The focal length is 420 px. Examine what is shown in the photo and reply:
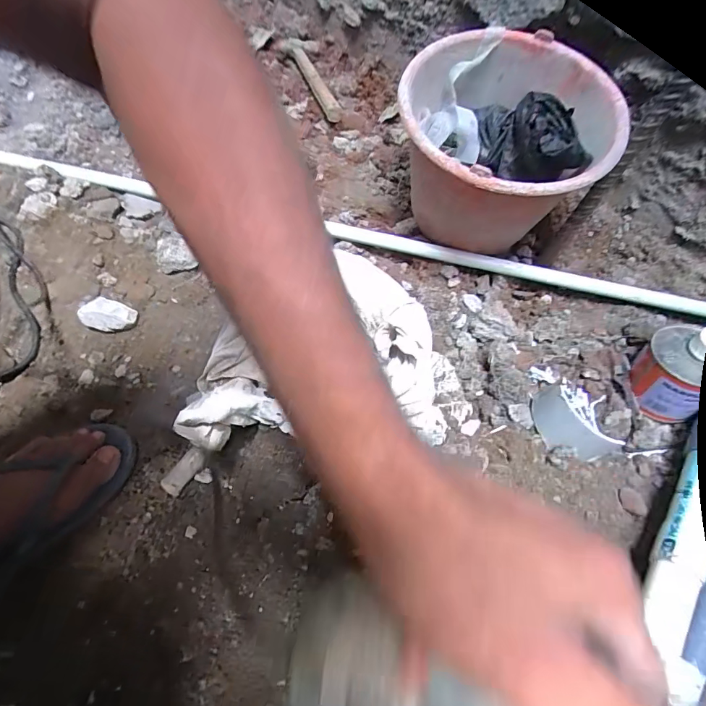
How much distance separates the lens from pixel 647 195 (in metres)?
0.716

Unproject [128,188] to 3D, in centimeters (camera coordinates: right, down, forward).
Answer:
(-37.3, -27.3, 69.2)

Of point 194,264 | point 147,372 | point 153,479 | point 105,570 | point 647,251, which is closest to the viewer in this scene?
point 105,570

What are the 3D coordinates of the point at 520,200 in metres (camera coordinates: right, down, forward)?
(0.209, -0.191, 0.520)

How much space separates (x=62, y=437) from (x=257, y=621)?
12.18 inches

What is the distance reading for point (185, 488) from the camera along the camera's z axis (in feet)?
1.586

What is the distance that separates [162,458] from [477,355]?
0.450 meters

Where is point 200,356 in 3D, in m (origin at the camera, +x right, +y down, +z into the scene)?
(-0.215, 0.005, 0.589)

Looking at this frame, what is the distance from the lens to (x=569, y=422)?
1.769ft

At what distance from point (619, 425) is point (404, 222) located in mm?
455

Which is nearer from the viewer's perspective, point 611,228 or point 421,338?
point 421,338

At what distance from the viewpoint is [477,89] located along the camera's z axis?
65.4cm

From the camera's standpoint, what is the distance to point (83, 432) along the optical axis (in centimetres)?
50.0

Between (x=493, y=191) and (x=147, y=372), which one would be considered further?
(x=147, y=372)

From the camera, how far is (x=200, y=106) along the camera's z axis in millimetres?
169

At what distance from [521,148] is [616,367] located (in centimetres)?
33.5

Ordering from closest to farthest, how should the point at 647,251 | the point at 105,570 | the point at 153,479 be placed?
the point at 105,570
the point at 153,479
the point at 647,251

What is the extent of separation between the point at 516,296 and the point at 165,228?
58.9cm

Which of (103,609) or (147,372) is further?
(147,372)

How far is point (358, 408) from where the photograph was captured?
145 millimetres

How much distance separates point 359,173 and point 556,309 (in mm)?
430

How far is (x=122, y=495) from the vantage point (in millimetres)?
488

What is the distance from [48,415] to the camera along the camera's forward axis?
53.0 cm
